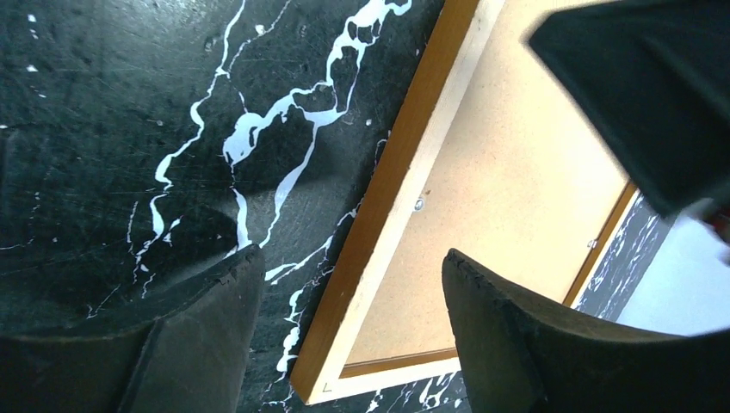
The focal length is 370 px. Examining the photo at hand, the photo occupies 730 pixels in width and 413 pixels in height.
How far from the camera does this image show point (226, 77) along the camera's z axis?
127 mm

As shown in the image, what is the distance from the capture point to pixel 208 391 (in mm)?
94

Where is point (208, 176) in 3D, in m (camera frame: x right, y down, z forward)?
(-0.055, -0.012, 0.137)

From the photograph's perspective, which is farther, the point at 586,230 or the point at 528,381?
the point at 586,230

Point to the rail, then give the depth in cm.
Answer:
[391,181], 17.5 cm

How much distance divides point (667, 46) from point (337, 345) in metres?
0.17

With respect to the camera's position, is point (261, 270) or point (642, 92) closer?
point (642, 92)

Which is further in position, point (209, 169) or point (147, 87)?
point (209, 169)

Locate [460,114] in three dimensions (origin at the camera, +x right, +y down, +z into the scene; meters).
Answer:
(0.052, -0.048, 0.188)

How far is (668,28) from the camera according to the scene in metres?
0.10

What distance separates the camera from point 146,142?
121 millimetres

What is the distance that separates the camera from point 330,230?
0.595ft

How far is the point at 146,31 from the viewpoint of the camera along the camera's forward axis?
10.9cm

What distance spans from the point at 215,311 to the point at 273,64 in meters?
0.09

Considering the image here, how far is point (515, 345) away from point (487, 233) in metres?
0.17

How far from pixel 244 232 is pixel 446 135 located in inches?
4.26

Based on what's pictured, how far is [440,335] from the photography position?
0.26 metres

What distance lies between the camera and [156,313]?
3.16 inches
